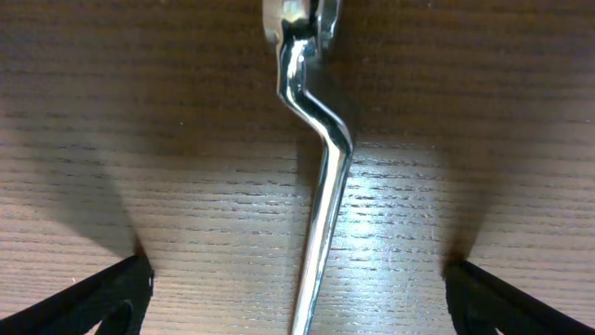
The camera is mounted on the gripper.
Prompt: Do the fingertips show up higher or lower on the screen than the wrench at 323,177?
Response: In the frame, the fingertips appear lower than the wrench at 323,177.

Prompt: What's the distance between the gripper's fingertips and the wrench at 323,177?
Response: It's 1.5 in.

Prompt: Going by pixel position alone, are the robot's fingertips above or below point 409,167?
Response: In the frame, the robot's fingertips are below point 409,167.

